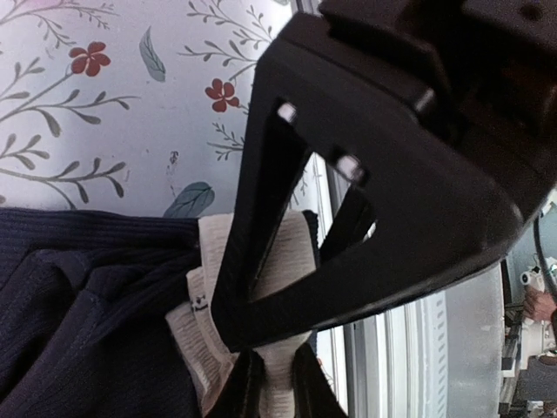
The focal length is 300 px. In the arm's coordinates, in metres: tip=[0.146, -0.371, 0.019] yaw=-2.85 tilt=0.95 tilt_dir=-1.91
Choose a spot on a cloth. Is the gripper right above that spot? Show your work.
Cloth: pixel (291, 260)
Where the gripper would land: (244, 345)
Gap right in the image ≈ -0.006 m, ignoring height (the point only appears right of the landing spot because of the viewpoint)
Gap up in the image ≈ 0.032 m
Image right, in the arm's axes = (cos(yaw), sin(yaw)) = (cos(-2.85), sin(-2.85)) = (-0.958, -0.287)
Image up, in the arm's axes = (-sin(yaw), cos(yaw)) = (0.287, -0.958)
Move = gap right × image right + gap up × image up = -0.006 × (-0.958, -0.287) + 0.032 × (0.287, -0.958) = (0.015, -0.029) m
Goal = tip + move = (0.146, -0.371) + (0.015, -0.029) = (0.161, -0.400) m
Length of the move = √(0.015² + (-0.029)²) = 0.033 m
Lined up (within 0.02 m)? 0.033 ≥ 0.02, so no
